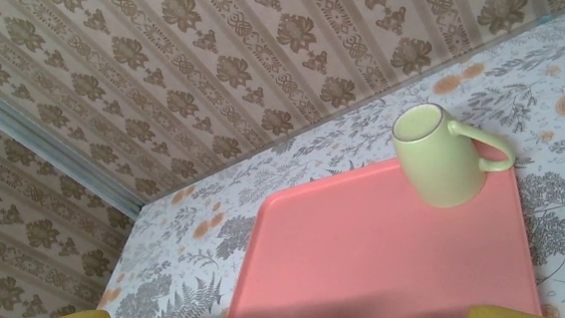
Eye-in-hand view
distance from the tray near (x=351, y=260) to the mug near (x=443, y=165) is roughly 6.5 inches
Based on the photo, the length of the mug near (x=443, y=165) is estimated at 4.7 inches.
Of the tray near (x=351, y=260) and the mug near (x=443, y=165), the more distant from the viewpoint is the tray.
